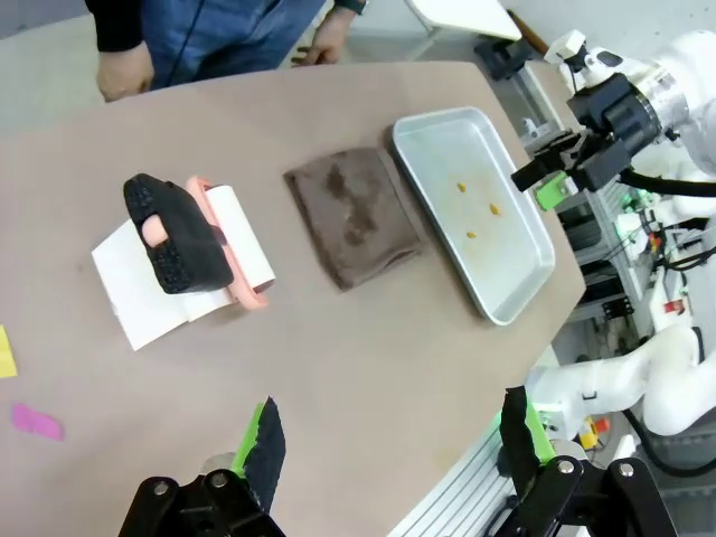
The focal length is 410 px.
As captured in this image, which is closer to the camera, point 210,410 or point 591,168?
point 591,168

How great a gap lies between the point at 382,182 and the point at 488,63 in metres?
2.973

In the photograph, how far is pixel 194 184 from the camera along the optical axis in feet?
1.115

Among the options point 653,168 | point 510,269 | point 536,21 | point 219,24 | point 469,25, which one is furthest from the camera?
point 536,21

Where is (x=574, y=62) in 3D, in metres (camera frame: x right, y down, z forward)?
(0.230, -0.226, 0.350)

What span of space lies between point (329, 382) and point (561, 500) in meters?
0.378

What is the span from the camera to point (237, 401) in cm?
37.8

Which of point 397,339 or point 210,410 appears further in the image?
point 397,339

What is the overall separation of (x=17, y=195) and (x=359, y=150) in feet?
1.390

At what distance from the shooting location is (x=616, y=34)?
2286 millimetres

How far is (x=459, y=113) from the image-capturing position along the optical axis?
690 millimetres

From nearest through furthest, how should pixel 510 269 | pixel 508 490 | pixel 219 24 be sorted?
pixel 219 24, pixel 510 269, pixel 508 490

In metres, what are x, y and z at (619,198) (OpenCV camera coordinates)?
(1.304, -0.379, 1.721)

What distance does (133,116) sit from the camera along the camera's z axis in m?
0.382

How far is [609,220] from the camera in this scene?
1549 mm

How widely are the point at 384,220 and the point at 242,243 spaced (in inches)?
8.74

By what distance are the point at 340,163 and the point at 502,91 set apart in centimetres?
281.9

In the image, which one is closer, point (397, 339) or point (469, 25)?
point (397, 339)

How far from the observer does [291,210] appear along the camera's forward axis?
0.469 m

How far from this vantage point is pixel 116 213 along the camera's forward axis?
352mm

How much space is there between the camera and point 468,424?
54.0 cm

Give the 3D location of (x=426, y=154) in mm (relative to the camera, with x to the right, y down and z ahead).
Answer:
(111, -194, 634)

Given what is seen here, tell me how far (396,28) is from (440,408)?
6.336 feet
